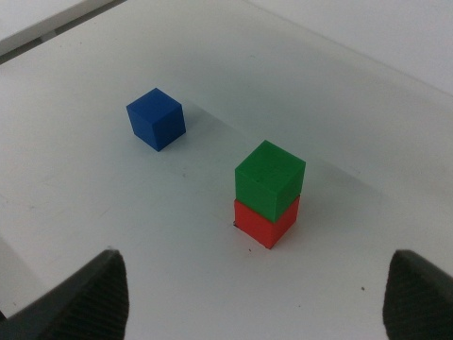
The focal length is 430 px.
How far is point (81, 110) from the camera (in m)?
0.613
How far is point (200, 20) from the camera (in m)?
0.737
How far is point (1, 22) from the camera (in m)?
0.764
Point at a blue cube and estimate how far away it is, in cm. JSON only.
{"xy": [154, 111], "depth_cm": 53.6}
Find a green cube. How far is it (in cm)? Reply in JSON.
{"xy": [269, 173], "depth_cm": 40.0}
